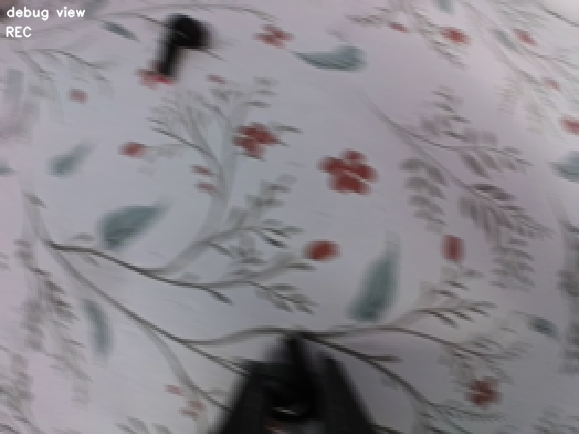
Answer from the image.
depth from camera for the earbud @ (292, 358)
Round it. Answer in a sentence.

The estimated depth of the earbud @ (292, 358) from the camera is 0.09 meters.

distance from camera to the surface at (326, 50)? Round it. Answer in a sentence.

The photo places the surface at (326, 50) at a depth of 0.12 meters.

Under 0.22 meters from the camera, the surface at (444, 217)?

Yes.

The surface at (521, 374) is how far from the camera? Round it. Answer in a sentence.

Relative to the camera, the surface at (521, 374) sits at a depth of 0.09 meters.

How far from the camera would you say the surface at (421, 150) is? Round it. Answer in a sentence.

In camera coordinates, the surface at (421, 150) has a depth of 0.11 meters.

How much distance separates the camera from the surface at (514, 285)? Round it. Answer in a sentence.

The depth of the surface at (514, 285) is 0.10 meters.

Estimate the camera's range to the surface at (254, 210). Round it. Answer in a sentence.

In this image, the depth of the surface at (254, 210) is roughly 0.11 meters.

